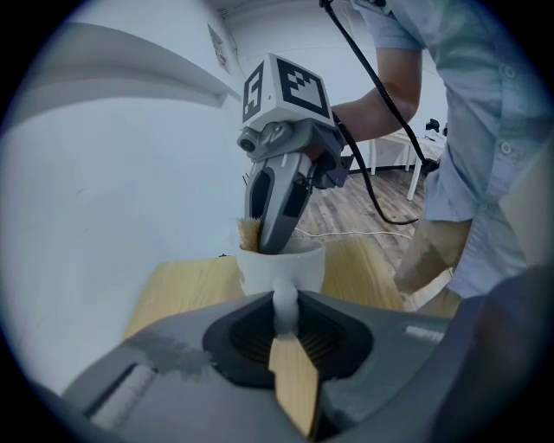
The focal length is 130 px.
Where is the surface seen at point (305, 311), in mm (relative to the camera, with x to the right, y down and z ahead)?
(18, 62, 80)

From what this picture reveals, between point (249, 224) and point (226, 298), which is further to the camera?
point (226, 298)

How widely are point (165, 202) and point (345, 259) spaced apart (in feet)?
2.03

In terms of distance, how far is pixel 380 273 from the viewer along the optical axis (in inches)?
6.84

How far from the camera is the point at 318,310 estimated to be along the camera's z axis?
0.07 m

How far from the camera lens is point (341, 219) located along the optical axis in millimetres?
1192

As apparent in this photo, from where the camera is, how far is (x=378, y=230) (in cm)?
97.5

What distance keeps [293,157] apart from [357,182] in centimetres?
200.3

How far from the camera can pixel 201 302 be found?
8.24 inches

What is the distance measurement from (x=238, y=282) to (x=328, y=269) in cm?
16.7

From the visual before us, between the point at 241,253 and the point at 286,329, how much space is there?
0.08 metres

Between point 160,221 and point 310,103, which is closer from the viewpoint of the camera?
point 310,103

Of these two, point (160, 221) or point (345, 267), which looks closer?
point (345, 267)

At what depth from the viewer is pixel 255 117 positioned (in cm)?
9.4

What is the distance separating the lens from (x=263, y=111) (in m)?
0.08

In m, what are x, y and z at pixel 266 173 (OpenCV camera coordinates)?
(-0.015, -0.057, 0.142)

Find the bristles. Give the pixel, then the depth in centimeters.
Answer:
(250, 235), 12.6 centimeters

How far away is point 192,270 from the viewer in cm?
28.1
